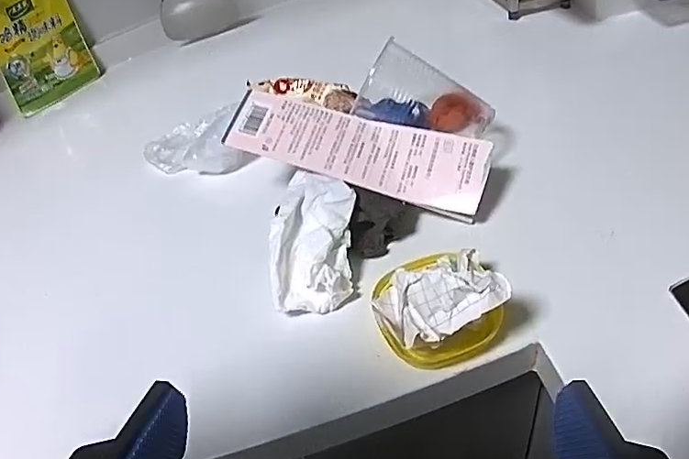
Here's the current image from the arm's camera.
<question>Tell me if the tissue at pixel (308, 229) would slide into a 0.02 metres opening without touching the sides. Answer yes or no.</question>
<answer>no</answer>
<question>Along its longest axis, how long is the tissue at pixel (308, 229), in m? Digits only.</question>
<answer>0.094</answer>
<question>Give the depth of the tissue at pixel (308, 229) relative to the camera. Answer in m. Digits only.</question>
<answer>0.367</answer>
